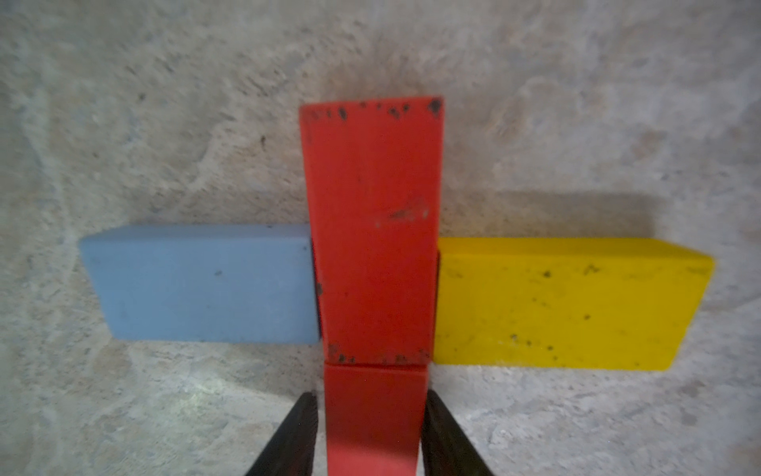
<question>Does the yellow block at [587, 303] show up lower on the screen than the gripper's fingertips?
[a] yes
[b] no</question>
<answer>b</answer>
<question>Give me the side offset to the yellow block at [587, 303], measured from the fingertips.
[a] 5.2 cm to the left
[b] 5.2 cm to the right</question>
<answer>b</answer>
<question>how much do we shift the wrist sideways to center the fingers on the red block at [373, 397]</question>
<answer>0.1 cm to the right.</answer>
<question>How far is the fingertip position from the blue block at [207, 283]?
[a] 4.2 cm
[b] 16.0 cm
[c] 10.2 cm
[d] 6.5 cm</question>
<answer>d</answer>
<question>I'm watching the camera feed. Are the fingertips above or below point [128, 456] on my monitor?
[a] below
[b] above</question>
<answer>b</answer>
